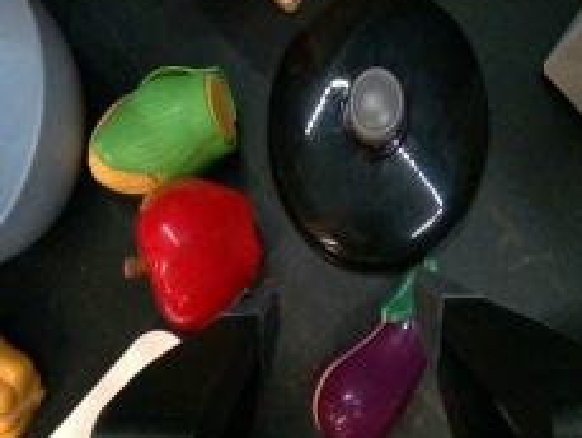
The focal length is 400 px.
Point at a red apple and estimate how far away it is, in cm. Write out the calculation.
Position in the image: (196, 240)
Edges: (145, 269), (255, 230)
Size in the image = sqrt((255 - 145)^2 + (269 - 230)^2) = 117 px
True size ≈ 5.2 cm
Depth = focal length * true size / size in the image = 400 * 5.2 / 117 = 17.8 cm
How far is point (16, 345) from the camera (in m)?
0.232
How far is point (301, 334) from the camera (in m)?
0.217
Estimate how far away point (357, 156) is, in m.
0.205
